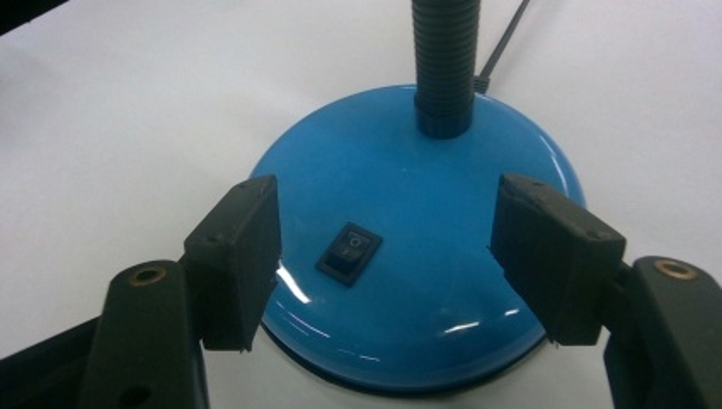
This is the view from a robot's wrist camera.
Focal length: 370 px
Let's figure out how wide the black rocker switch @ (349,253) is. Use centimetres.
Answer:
~1.5 centimeters
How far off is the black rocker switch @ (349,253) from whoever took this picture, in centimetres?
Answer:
~12.8 centimeters
